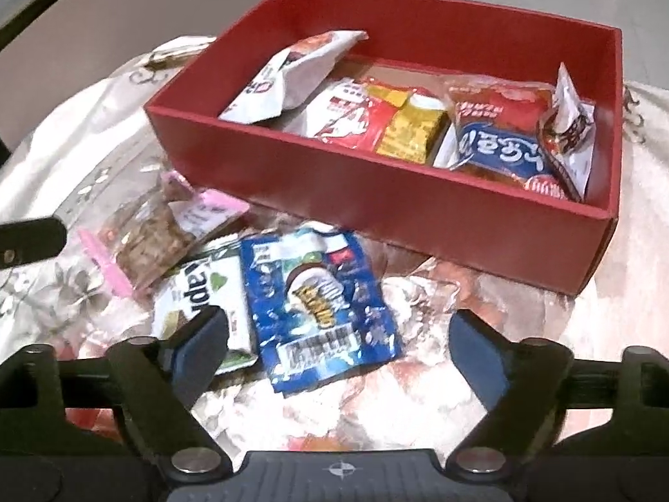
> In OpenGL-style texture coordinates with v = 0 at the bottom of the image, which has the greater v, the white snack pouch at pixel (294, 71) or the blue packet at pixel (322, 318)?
the white snack pouch
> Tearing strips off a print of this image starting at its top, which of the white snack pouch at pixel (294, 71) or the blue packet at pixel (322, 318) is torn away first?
the white snack pouch
